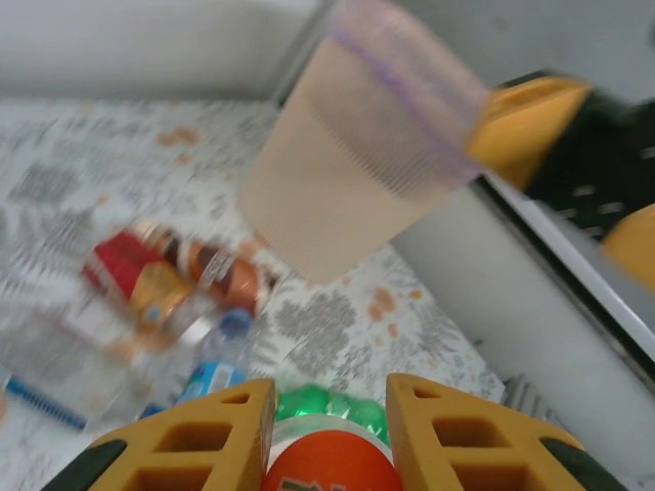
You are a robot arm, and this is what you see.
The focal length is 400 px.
* **far object the spot at <412, 297> vs the spot at <336, 312>:** the spot at <412, 297>
* **depth at the spot at <448, 27>:** 703 millimetres
* **d(the spot at <561, 322>, the spot at <448, 27>):** 574 millimetres
* **depth reading for the spot at <561, 322>:** 741 millimetres
* **which farther the spot at <426, 194> vs the spot at <489, 374>:** the spot at <489, 374>
* **the spot at <260, 159> z-depth:** 532 millimetres
